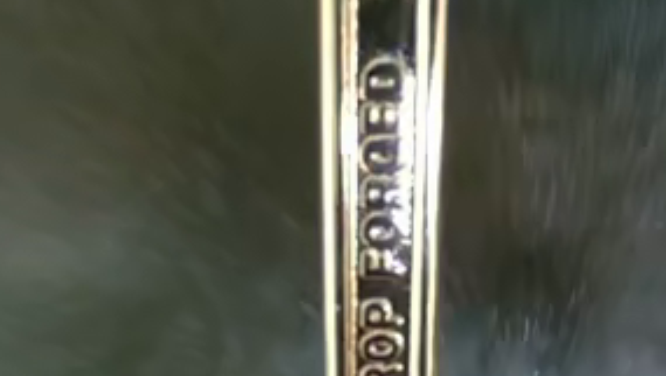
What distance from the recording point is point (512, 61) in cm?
28.4

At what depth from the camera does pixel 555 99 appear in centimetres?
27.8

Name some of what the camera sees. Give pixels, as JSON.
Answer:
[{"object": "wrench", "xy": [386, 169]}]

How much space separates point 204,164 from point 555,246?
0.139 metres

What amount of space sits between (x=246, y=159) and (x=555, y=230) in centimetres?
12.1

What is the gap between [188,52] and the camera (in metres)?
0.314

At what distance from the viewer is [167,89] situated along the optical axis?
1.029ft

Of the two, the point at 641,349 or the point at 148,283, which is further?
the point at 148,283

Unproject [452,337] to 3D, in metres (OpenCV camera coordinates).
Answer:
(0.044, 0.055, 0.272)

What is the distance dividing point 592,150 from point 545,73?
0.110 ft

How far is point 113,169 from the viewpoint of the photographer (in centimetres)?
31.4

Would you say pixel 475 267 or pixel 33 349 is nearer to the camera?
pixel 475 267

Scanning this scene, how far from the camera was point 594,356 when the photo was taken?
0.259 m

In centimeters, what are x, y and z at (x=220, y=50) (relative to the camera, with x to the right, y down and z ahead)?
(-4.5, -5.5, 31.1)

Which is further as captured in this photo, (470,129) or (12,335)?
(12,335)

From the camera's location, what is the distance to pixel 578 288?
265 mm

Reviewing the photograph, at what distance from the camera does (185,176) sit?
12.05 inches

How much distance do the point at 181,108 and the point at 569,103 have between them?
5.96 inches
